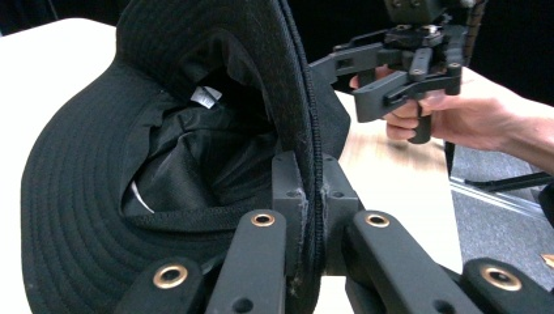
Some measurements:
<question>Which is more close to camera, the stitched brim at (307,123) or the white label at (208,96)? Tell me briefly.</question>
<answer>The stitched brim is the nearer one.</answer>
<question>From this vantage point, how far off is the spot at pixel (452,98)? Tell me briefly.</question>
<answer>The spot at pixel (452,98) sits about 24.2cm away.</answer>
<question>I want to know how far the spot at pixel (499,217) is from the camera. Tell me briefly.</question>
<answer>I'd estimate 112.5cm.</answer>
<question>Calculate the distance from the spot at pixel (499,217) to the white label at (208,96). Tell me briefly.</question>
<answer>Somewhere around 131.7cm.</answer>
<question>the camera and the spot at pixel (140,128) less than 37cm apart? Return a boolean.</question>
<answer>true</answer>
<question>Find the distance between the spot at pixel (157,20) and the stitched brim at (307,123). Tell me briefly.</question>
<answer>~20.2cm</answer>
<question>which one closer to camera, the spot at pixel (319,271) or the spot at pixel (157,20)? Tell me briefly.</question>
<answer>Pretty sure it's the spot at pixel (319,271).</answer>
